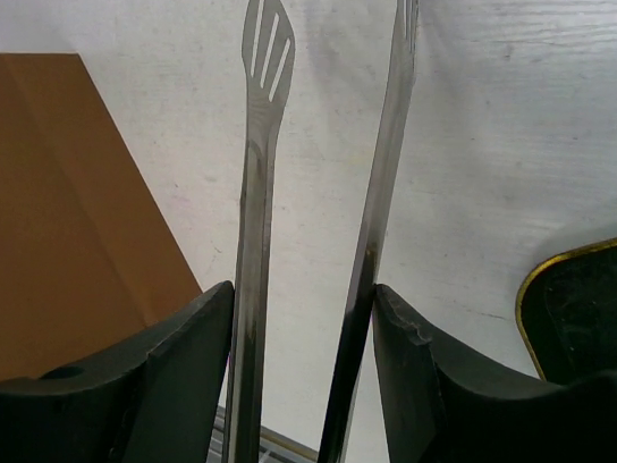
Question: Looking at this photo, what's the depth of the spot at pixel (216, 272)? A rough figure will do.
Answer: Approx. 34 centimeters.

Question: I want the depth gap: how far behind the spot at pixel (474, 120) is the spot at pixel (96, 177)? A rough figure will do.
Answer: Approx. 11 centimeters.

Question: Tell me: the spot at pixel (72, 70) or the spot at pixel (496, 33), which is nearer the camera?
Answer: The spot at pixel (496, 33).

